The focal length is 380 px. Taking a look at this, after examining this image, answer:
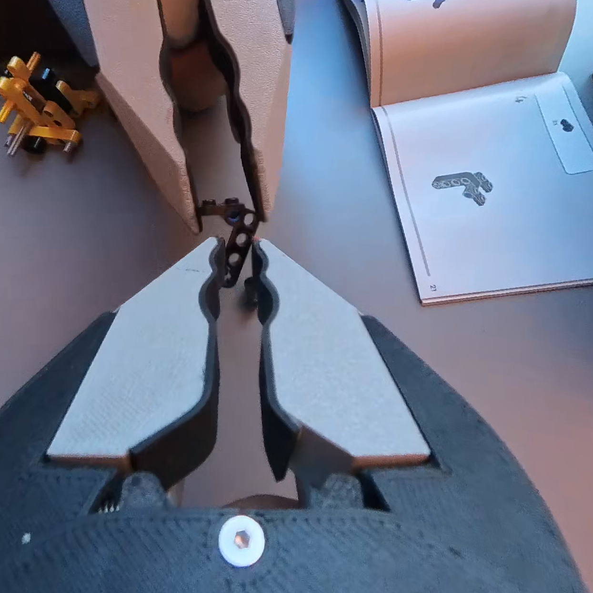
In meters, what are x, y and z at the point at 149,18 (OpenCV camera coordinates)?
(-0.053, -0.098, 0.123)

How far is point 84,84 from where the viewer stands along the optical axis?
0.25 m

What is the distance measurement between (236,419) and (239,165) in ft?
0.47

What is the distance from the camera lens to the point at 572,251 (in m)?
0.20

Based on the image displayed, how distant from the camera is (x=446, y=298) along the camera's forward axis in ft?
0.64

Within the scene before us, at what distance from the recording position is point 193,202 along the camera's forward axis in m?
0.13

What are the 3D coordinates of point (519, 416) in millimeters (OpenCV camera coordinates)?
(90, 49, 180)

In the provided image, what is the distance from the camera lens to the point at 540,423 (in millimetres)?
179

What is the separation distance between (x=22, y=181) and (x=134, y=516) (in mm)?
258

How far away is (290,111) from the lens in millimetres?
233

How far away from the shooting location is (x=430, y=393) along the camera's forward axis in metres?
0.08

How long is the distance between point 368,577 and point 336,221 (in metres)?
0.18

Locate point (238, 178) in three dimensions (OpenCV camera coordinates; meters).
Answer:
(-0.036, -0.070, 0.219)

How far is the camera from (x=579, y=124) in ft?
0.71

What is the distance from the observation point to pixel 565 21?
0.694 feet
